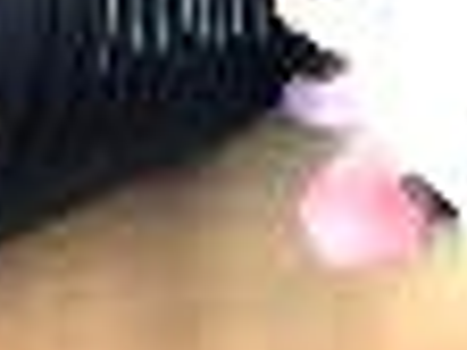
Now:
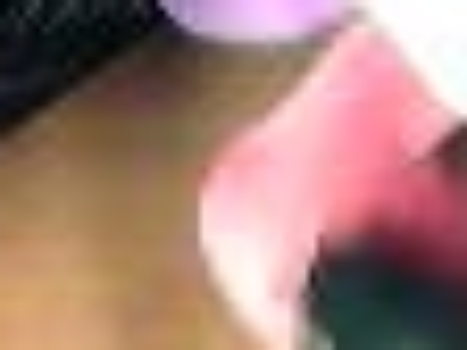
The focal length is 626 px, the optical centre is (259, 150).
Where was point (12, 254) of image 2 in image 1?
[89, 287]
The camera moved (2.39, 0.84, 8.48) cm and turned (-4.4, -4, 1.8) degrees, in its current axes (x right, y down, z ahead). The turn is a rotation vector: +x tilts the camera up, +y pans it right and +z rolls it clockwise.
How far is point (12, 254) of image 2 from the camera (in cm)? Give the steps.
In image 1: (89, 287)
Lens distortion: too large to triangulate
Estimated depth ≈ 18.9 cm
